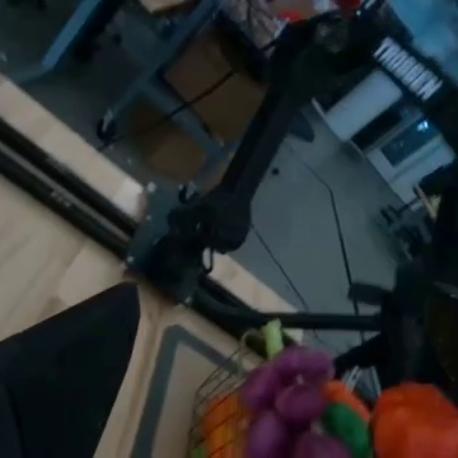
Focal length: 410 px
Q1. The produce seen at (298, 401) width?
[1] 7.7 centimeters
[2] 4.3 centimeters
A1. [2]

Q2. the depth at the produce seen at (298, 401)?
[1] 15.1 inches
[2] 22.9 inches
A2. [1]

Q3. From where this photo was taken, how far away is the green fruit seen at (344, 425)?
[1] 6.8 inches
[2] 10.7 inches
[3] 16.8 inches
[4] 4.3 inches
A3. [3]

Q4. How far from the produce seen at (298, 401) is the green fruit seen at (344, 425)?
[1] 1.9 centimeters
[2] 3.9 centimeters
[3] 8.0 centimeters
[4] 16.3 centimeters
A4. [3]

